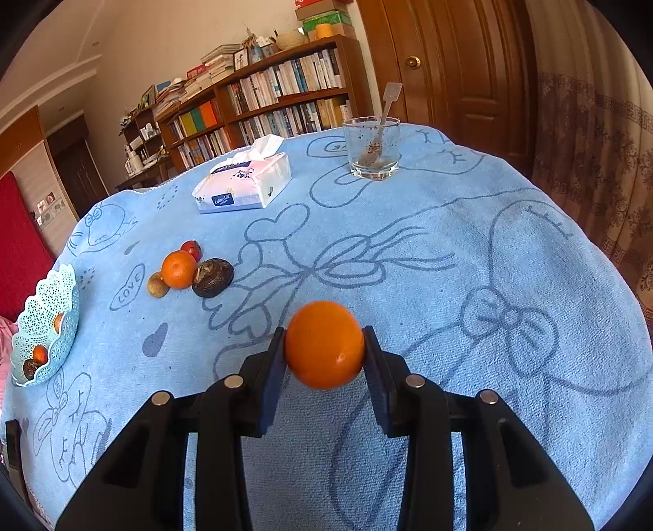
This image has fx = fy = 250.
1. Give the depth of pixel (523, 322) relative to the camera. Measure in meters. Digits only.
0.118
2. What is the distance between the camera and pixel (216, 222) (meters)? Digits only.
0.311
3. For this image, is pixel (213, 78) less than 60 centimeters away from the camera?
no
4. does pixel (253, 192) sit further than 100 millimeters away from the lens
yes
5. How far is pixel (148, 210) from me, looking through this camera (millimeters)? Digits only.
442
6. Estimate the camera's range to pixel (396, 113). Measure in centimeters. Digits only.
107.4
